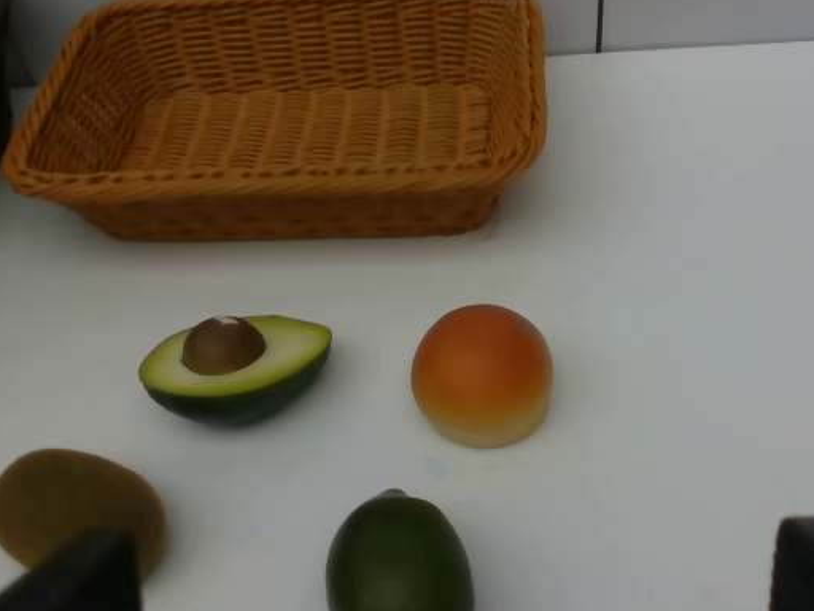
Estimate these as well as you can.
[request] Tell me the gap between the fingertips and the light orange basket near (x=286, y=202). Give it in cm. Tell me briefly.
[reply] Estimated at 42.2 centimeters.
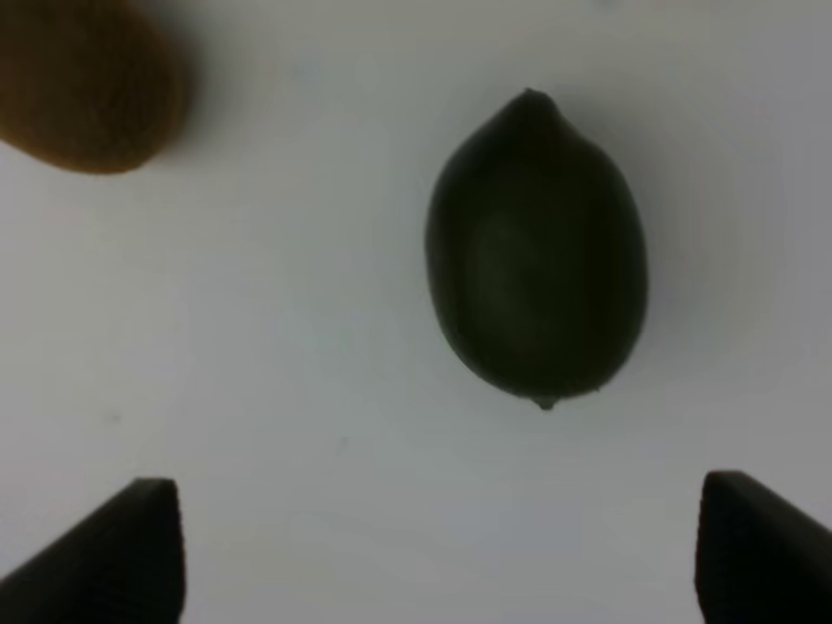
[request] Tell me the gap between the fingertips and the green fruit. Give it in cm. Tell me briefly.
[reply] Estimated at 9.4 centimeters.
